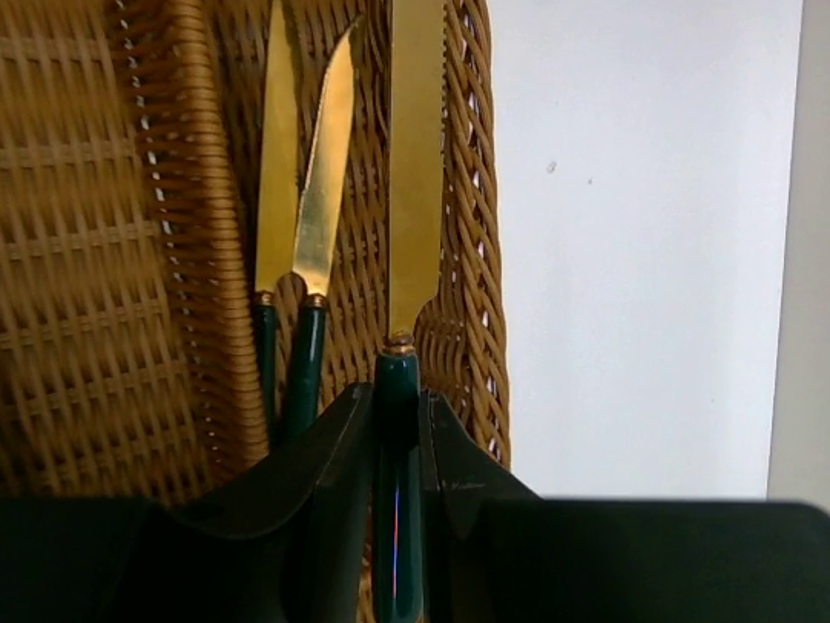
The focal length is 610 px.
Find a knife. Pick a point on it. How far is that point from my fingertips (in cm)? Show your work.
Where the fingertips would meet: at (391, 400), depth ≈ 14.9 cm
Knife: at (335, 112), depth ≈ 23.4 cm
Forward = object depth − fingertip depth = 23.4 − 14.9 = 8.5 cm
Right of the fingertips ≈ -2.5 cm
Down from the fingertips ≈ -10.2 cm
Total distance = √(forward² + right² + down²) = √(8.5² + (-2.5)² + (-10.2)²) = 13.5 cm
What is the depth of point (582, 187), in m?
0.338
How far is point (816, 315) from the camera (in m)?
0.497
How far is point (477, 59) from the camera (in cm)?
20.8
